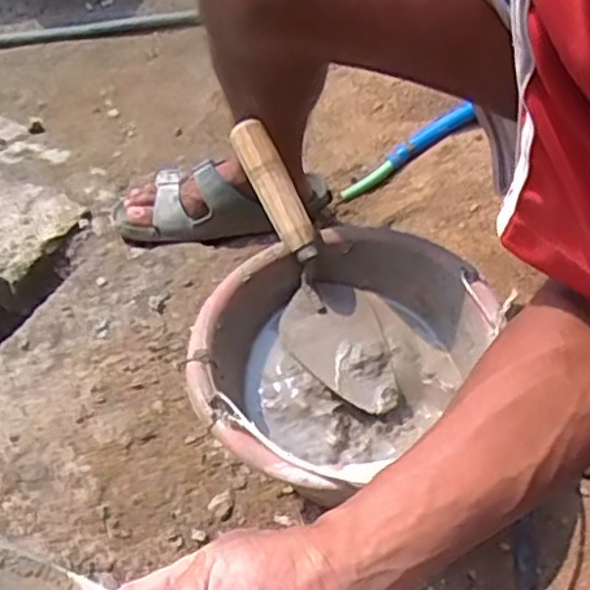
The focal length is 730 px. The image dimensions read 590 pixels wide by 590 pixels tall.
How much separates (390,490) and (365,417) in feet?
0.80

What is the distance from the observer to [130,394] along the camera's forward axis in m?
0.72

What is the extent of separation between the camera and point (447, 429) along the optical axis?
0.39m

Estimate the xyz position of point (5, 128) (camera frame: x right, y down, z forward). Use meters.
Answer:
(-0.386, -0.222, 1.012)

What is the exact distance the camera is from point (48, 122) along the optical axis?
3.399ft

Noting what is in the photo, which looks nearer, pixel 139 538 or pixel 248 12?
pixel 248 12

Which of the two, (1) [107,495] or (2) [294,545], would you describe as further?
(1) [107,495]

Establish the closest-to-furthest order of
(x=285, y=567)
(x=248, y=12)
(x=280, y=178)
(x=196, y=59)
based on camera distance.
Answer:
(x=285, y=567)
(x=248, y=12)
(x=280, y=178)
(x=196, y=59)

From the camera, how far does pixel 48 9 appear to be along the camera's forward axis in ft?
3.75

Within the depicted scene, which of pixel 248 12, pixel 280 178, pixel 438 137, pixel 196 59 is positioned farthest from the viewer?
pixel 196 59

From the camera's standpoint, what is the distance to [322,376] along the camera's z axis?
2.032 feet

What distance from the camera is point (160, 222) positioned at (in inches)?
33.47

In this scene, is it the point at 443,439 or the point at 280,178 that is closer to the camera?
the point at 443,439

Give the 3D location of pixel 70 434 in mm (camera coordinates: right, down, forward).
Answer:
(-212, 133, 690)

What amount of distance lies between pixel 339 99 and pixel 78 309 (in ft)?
1.44

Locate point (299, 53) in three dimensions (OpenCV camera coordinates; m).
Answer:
(0.004, -0.165, 0.516)

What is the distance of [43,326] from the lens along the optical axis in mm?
769

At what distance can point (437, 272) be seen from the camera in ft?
2.01

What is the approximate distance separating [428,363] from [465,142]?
0.36 metres

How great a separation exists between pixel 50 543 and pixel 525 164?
0.51m

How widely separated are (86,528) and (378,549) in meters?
0.37

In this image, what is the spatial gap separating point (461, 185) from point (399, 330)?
0.27 m

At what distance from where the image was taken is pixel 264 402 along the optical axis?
2.027ft
